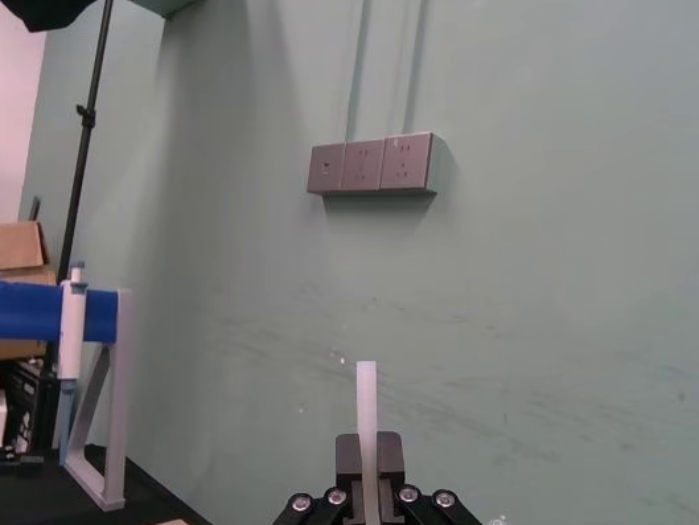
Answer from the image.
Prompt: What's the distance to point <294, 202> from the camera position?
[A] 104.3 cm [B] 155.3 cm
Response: A

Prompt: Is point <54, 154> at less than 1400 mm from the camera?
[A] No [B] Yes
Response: A

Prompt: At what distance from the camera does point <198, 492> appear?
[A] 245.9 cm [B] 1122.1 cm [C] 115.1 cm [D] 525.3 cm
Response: C

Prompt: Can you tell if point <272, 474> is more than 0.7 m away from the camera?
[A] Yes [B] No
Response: A

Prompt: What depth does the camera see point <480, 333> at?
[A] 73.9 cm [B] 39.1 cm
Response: A

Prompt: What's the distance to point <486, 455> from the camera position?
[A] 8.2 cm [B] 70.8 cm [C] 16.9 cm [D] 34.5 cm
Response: B

